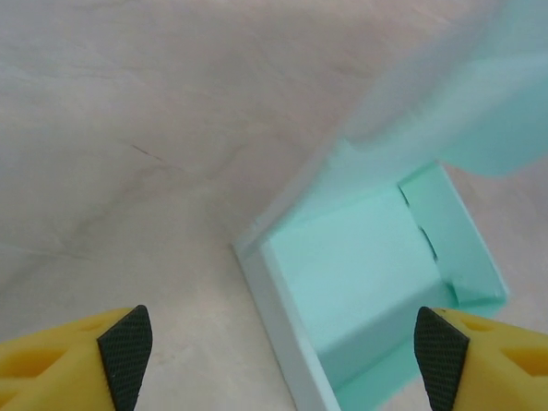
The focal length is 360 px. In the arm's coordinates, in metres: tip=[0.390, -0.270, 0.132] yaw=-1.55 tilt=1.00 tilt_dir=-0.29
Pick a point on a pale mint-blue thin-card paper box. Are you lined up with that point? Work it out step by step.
Pale mint-blue thin-card paper box: pixel (370, 239)
Spot straight below the gripper: (187, 352)
Offset right in the picture ≈ 0.119 m
Offset up in the picture ≈ 0.075 m
Picture right, in the arm's axes = (cos(yaw), sin(yaw)) = (cos(-1.55), sin(-1.55)) = (0.021, -1.000)
Picture up, in the arm's axes = (-sin(yaw), cos(yaw)) = (1.000, 0.021)
Move = offset right · picture right + offset up · picture up = 0.119 · (0.021, -1.000) + 0.075 · (1.000, 0.021) = (0.077, -0.117) m
New position = tip + move = (0.390, -0.270) + (0.077, -0.117) = (0.467, -0.387) m
Distance to move = √(0.077² + (-0.117)²) = 0.140 m
Lined up (within 0.02 m)? 0.140 ≥ 0.02, so no
